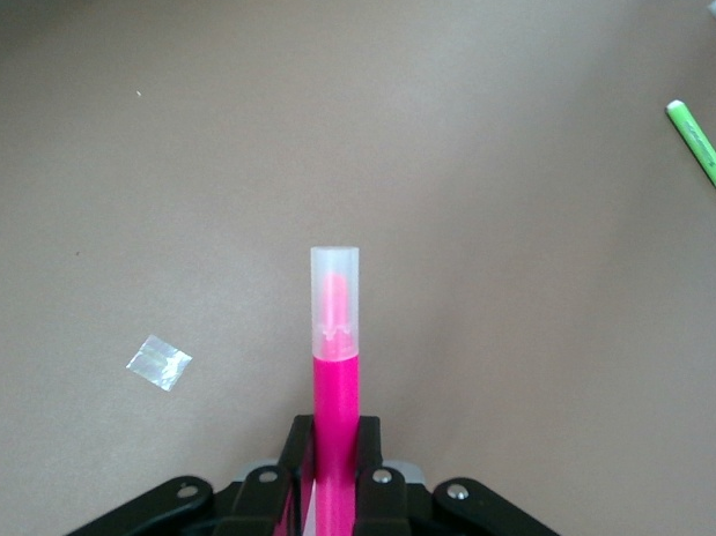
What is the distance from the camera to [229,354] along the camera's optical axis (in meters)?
0.29

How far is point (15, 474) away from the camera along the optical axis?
0.807ft

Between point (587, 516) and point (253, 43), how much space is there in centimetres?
44.4

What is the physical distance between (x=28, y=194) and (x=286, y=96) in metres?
0.19

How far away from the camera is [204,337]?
0.29 m

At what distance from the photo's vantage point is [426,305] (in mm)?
336

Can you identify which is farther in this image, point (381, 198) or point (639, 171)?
point (639, 171)

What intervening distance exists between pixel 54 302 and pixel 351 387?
0.23 m

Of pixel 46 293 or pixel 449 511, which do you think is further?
pixel 46 293

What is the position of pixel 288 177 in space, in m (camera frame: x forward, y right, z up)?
(0.338, -0.052, 0.068)

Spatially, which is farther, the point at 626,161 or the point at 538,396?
the point at 626,161

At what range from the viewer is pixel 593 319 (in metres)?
0.37

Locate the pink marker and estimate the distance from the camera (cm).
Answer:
(334, 374), 13.9 cm

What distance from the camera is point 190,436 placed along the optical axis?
0.893 ft

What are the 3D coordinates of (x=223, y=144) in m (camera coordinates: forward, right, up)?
(0.332, -0.099, 0.091)

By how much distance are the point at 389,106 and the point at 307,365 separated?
225 mm

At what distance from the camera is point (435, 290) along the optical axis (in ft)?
1.12

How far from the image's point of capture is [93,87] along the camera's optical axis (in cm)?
32.0
